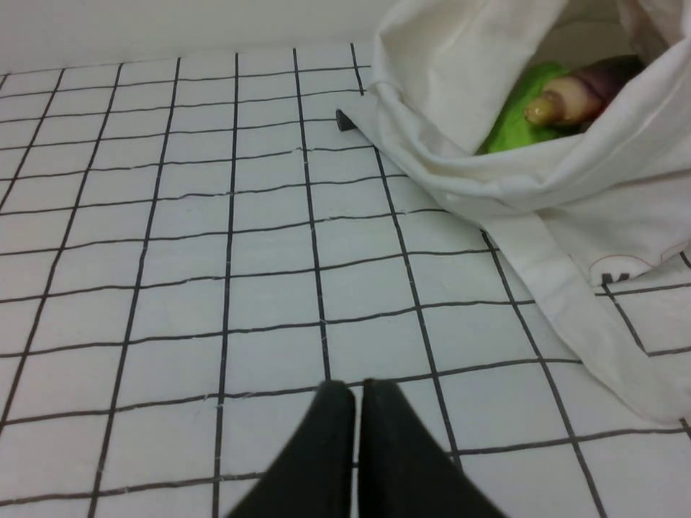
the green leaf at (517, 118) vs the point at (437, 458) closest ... the point at (437, 458)
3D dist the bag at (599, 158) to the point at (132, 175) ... 0.28m
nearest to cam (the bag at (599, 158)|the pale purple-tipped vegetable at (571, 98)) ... the bag
